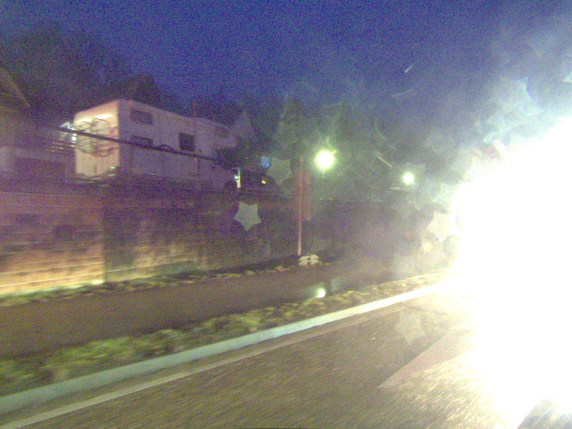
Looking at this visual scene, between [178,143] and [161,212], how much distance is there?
4.17 metres

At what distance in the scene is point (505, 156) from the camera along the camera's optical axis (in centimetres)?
2034

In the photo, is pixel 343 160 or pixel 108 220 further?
pixel 343 160

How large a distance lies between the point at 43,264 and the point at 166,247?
266 centimetres

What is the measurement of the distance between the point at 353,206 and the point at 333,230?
3.44m

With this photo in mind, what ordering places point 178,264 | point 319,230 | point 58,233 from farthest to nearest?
point 319,230 → point 178,264 → point 58,233

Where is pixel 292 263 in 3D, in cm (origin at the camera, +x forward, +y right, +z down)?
(952, 18, 126)

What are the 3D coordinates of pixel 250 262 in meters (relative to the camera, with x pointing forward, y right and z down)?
(11.09, -1.11, 1.43)

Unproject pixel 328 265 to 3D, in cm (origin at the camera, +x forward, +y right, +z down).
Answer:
(947, 113, 131)

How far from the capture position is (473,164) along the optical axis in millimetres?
21495

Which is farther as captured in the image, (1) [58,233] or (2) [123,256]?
(2) [123,256]

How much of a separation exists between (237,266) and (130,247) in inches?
138

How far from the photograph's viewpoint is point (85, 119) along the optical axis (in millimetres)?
10566

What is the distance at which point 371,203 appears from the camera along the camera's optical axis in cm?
2303

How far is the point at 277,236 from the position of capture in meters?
12.6

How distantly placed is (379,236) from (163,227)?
58.9ft

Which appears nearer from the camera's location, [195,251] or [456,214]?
[195,251]

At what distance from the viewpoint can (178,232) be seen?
28.2 feet

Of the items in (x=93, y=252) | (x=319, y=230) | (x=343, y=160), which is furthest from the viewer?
(x=343, y=160)

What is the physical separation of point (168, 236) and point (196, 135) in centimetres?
509

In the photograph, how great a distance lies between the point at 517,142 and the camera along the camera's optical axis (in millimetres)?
19911

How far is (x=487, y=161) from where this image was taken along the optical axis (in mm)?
20929

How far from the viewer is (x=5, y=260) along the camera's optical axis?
5.40m
